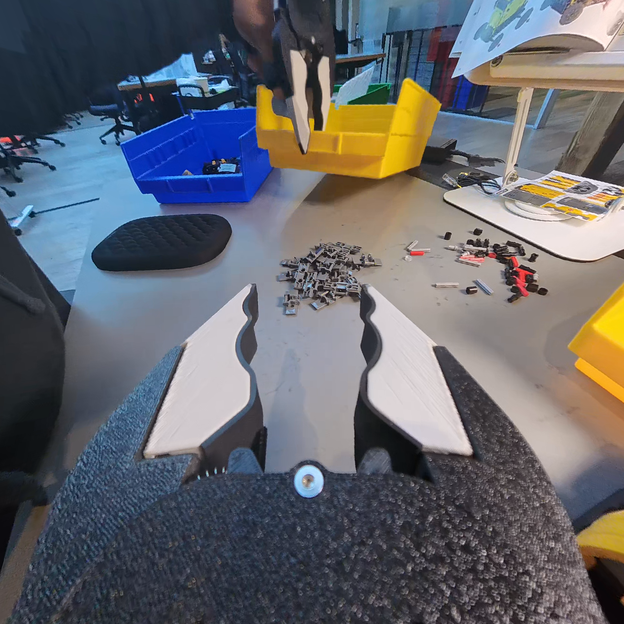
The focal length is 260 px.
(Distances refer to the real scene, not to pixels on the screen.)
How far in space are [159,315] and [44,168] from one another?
4700 millimetres

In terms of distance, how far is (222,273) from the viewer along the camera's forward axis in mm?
332

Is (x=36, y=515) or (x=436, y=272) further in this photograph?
(x=436, y=272)

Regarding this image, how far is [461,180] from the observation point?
46.8 cm

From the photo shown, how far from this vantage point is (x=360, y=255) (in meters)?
0.34

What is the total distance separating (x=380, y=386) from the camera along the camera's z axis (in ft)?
0.25

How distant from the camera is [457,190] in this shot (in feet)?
1.44

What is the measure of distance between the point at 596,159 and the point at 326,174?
192.4 cm

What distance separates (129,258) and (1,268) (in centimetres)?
14.6

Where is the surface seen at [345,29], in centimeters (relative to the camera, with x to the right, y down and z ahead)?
(60.2, -500.1, 463.9)

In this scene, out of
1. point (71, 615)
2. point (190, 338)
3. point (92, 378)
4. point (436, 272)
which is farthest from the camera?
point (436, 272)

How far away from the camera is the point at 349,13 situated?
14.793ft

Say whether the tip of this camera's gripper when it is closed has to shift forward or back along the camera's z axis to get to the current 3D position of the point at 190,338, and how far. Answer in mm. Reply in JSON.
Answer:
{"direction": "back", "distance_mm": 58}

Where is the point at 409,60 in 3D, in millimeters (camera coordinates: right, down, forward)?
(1566, -4058, 4226)

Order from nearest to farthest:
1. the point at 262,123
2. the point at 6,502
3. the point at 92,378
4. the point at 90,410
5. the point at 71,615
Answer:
the point at 71,615
the point at 6,502
the point at 90,410
the point at 92,378
the point at 262,123

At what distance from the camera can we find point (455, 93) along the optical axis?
12.802 ft

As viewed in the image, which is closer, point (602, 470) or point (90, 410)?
point (602, 470)

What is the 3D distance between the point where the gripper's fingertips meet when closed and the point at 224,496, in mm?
116

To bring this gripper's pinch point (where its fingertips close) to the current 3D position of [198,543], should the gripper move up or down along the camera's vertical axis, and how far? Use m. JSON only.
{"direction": "down", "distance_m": 0.053}

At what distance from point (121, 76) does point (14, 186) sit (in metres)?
4.13

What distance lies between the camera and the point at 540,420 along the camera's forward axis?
0.595 ft

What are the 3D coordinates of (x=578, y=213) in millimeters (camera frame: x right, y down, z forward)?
(350, -129, 344)

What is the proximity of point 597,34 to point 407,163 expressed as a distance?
0.21 meters

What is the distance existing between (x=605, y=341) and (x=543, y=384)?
0.165 feet

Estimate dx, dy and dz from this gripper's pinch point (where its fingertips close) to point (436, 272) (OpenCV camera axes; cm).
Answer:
(14.4, -3.1, 15.0)

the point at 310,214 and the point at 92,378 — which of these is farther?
the point at 310,214

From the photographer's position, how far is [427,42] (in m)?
3.93
